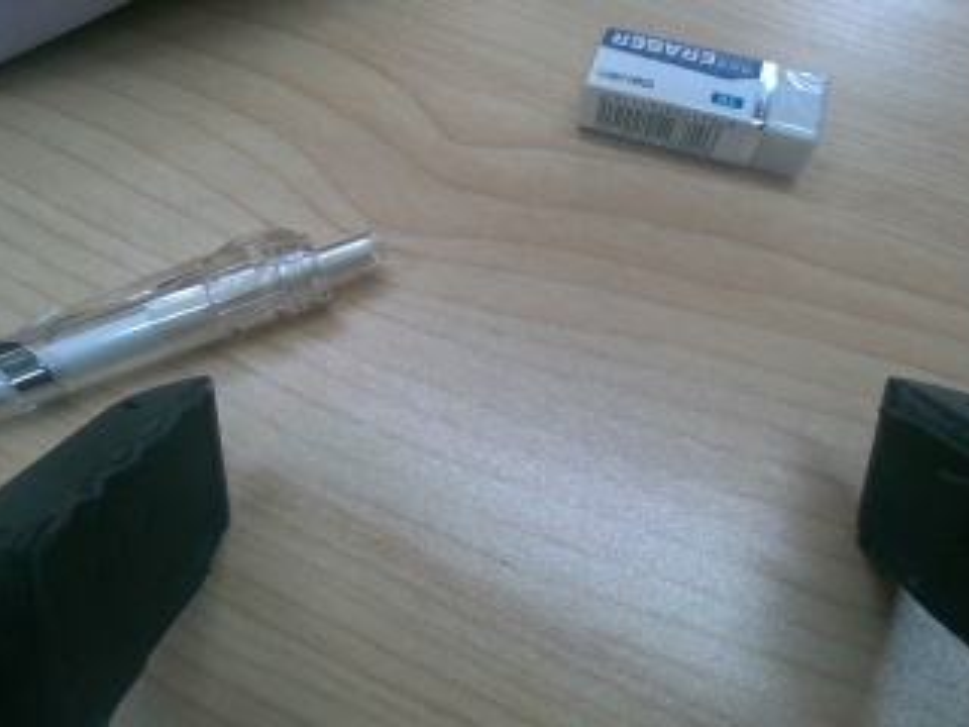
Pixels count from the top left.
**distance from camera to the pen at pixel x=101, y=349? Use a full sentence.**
In camera coordinates, the pen at pixel x=101, y=349 has a depth of 10.1 cm.

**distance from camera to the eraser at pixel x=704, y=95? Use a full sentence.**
In camera coordinates, the eraser at pixel x=704, y=95 has a depth of 12.1 cm.

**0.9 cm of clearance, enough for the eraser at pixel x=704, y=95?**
No

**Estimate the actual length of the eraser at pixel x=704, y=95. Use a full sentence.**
The real-world length of the eraser at pixel x=704, y=95 comes to approximately 4.3 cm.

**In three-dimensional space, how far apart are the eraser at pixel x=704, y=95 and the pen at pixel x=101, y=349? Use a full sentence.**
The segment joining the eraser at pixel x=704, y=95 and the pen at pixel x=101, y=349 has a length of 11.2 cm.

